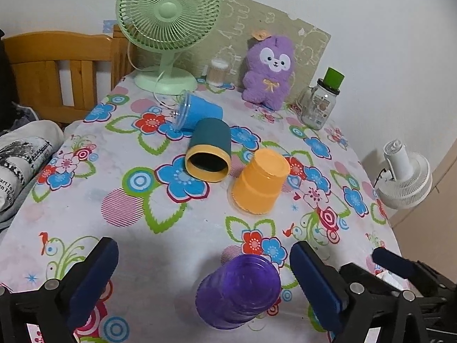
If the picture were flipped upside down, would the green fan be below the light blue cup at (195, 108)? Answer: yes
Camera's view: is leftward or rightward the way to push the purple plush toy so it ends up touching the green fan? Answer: leftward
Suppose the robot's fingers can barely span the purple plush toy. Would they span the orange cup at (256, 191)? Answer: yes
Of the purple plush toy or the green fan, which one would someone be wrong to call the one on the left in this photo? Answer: the purple plush toy
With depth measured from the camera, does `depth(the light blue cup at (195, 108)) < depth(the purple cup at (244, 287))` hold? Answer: no
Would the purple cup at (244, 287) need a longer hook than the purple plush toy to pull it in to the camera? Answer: no
